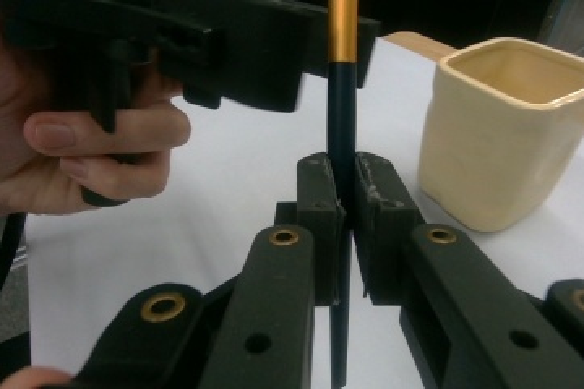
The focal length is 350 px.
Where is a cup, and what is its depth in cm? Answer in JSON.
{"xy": [503, 169], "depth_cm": 21.6}
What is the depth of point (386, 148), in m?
0.35
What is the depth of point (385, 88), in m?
0.44
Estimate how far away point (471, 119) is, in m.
0.22
